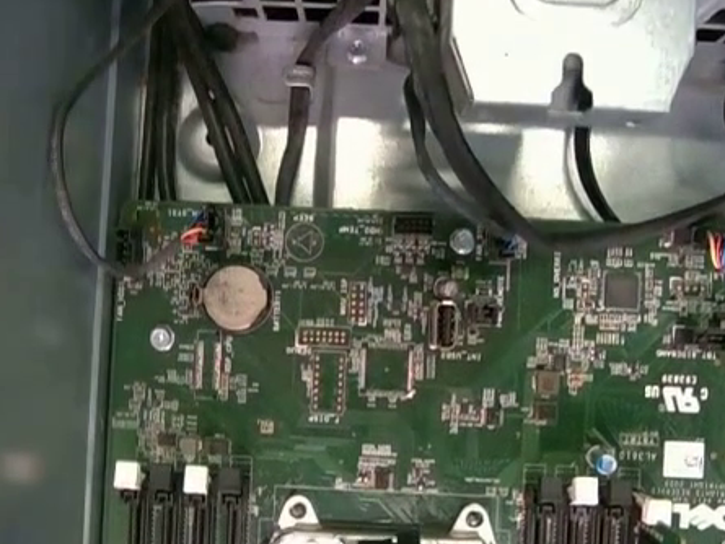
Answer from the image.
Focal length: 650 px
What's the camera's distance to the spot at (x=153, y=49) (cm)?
22.4 centimetres.
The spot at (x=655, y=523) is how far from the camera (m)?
0.184 metres.
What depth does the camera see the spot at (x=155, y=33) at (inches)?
8.8 inches.
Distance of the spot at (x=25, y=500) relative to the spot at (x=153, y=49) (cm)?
15.0 centimetres.
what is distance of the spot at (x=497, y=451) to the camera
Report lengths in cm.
20.4 centimetres.
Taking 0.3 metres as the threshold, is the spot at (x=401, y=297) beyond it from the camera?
No.
